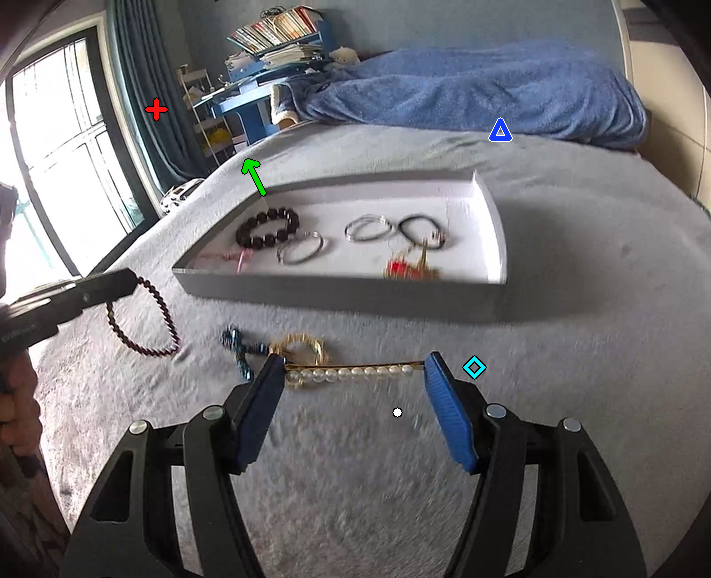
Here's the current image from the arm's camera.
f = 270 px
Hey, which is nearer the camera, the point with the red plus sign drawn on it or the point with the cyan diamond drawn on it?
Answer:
the point with the cyan diamond drawn on it
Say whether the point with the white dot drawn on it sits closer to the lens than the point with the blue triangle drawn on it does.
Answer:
yes
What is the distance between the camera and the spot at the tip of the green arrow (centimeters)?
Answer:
62.0 cm
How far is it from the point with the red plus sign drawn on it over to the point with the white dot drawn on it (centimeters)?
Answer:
218.4 cm
